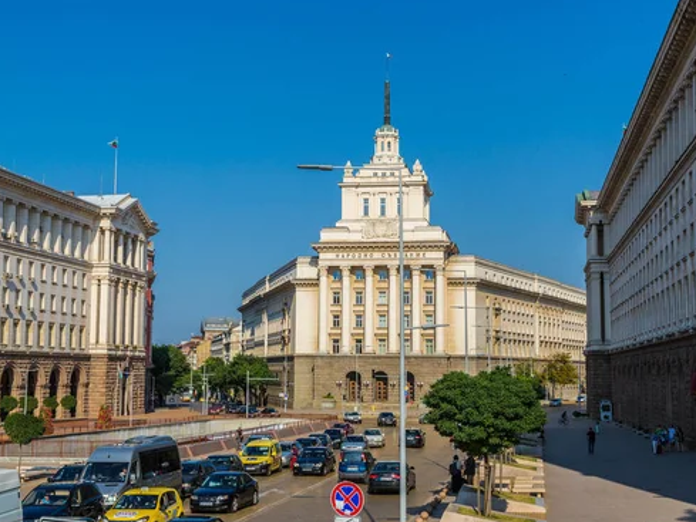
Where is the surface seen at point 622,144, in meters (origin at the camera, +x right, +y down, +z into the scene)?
(21.26, -9.04, 78.82)

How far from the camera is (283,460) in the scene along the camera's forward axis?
51.6m

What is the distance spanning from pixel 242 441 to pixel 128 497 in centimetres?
3811

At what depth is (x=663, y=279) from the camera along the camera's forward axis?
207 feet

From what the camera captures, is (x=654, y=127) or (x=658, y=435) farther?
(x=654, y=127)

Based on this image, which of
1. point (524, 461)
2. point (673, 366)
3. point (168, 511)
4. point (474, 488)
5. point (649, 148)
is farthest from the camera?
point (649, 148)

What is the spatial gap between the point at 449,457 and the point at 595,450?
865 centimetres

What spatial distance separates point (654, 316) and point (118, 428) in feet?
127

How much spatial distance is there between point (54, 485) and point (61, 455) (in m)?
25.5

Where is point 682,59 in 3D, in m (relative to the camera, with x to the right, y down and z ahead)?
(17.70, -10.70, 53.93)

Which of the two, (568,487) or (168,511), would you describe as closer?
(168,511)

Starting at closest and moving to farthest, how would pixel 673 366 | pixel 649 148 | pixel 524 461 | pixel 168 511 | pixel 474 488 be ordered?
pixel 168 511, pixel 474 488, pixel 524 461, pixel 673 366, pixel 649 148

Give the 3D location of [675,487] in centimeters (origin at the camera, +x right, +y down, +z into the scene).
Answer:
(1244, 860, 3885)

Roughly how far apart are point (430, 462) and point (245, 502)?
2278cm

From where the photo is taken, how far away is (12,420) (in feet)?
164

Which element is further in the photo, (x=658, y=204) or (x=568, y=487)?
(x=658, y=204)

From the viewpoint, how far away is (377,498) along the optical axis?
38.6m

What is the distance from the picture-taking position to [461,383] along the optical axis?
34.0 meters

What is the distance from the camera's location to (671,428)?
56112mm

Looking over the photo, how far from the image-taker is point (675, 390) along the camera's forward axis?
58271 mm

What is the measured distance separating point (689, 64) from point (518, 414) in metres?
26.9

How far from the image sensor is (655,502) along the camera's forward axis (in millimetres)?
34722

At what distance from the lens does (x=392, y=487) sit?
39418 mm
